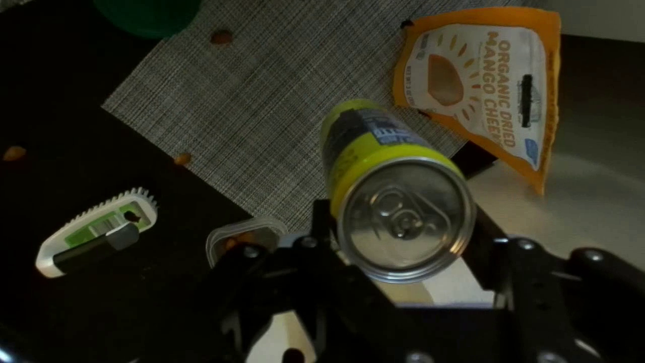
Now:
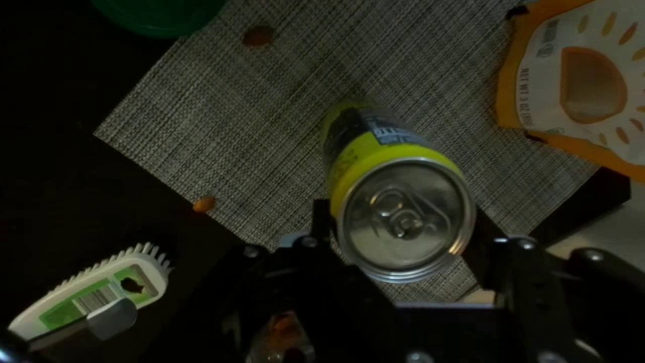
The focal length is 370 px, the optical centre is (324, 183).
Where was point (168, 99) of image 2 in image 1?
[155, 81]
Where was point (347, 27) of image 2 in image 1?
[286, 32]
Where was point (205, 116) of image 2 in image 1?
[183, 94]
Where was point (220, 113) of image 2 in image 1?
[194, 92]
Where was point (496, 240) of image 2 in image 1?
on the gripper
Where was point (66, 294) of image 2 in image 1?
[83, 223]
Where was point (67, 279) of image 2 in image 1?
[80, 214]
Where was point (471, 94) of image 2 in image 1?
[377, 81]
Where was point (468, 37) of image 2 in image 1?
[373, 40]
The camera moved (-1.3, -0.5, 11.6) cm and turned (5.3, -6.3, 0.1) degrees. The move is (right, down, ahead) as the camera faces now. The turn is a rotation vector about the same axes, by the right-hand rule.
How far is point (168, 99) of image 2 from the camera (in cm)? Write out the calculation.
Match in image 1: (155, 81)
Lens distortion: small
Corrected for the turn = (155, 81) rotated by (-5.3, 6.3, -0.1) degrees = (205, 121)
Parallax in x = 205 - 168 = 37 px
Pixels from centre = 205 - 324 = -119 px
Depth = (focal length × move right - pixels from centre × move ahead) / parallax = (370 × (-1.3) - (-119) × 11.6) / 37 = (-481 - (-1380.4)) / 37 = 899.4 / 37 = 24.3 cm
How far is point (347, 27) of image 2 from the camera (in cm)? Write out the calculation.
Match in image 1: (286, 32)
Lens distortion: small
Corrected for the turn = (286, 32) rotated by (-5.3, 6.3, -0.1) degrees = (327, 71)
Parallax in y = 71 - 27 = 44 px
Pixels from centre = 71 - 183 = -112 px
Depth = (focal length × move down - pixels from centre × move ahead) / parallax = (370 × (-0.5) - (-112) × 11.6) / 44 = (-185 - (-1299.2)) / 44 = 1114.2 / 44 = 25.3 cm
